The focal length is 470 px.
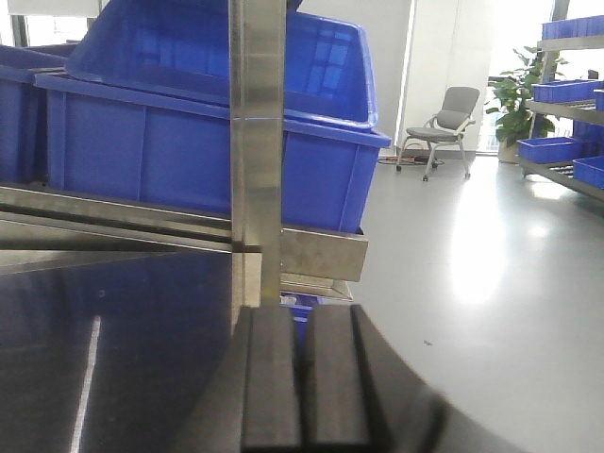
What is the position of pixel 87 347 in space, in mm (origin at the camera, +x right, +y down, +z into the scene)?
(-175, 112, 385)

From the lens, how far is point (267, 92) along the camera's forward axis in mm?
542

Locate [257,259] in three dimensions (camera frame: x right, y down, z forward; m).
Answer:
(-0.054, 0.058, 0.567)

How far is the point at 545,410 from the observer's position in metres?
1.402

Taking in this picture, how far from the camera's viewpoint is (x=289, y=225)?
0.659 m

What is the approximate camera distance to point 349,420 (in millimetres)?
81

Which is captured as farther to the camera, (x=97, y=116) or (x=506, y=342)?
(x=506, y=342)

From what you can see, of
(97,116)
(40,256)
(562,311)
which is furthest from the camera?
(562,311)

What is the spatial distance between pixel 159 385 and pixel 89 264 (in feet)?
0.768

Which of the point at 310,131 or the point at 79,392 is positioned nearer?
the point at 79,392

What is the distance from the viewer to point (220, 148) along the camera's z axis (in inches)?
24.84

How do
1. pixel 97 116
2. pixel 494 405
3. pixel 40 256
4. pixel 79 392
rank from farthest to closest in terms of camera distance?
pixel 494 405
pixel 97 116
pixel 40 256
pixel 79 392

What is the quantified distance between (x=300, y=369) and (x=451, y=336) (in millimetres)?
1817

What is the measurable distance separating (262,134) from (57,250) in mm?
301

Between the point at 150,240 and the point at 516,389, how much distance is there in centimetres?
135.2

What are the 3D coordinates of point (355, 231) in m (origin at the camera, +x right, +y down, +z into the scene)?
(0.079, 0.030, 0.682)

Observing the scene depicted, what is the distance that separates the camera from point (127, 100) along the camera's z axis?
59.9cm

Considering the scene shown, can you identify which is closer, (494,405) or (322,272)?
(322,272)

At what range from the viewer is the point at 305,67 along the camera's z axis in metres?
0.897

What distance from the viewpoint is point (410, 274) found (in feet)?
7.425

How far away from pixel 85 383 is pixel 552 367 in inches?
65.52

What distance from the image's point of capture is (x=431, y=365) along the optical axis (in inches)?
62.60

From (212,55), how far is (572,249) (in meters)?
2.468
